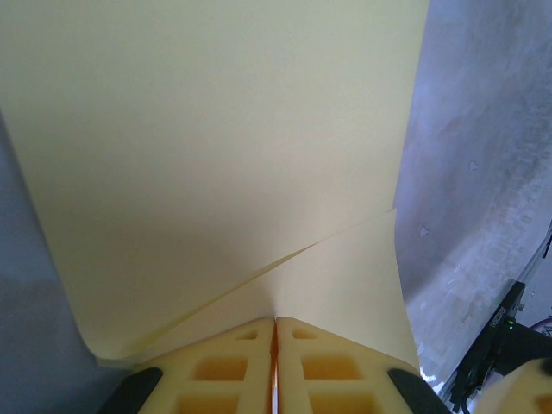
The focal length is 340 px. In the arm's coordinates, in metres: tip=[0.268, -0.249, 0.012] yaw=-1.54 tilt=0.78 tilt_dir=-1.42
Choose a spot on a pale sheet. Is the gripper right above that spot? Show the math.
Pale sheet: pixel (198, 140)
Where the gripper would land: (270, 331)
Gap right in the picture ≈ -0.018 m
Gap up in the picture ≈ 0.056 m
Picture right, in the arm's axes = (cos(yaw), sin(yaw)) = (cos(-1.54), sin(-1.54)) = (0.031, -1.000)
Picture up, in the arm's axes = (-sin(yaw), cos(yaw)) = (1.000, 0.031)
Move = gap right × picture right + gap up × picture up = -0.018 × (0.031, -1.000) + 0.056 × (1.000, 0.031) = (0.055, 0.020) m
Target = tip + move = (0.268, -0.249) + (0.055, 0.020) = (0.323, -0.229) m
Distance to move = √(0.055² + 0.020²) = 0.059 m
Lined up (within 0.02 m)? 0.059 ≥ 0.02, so no
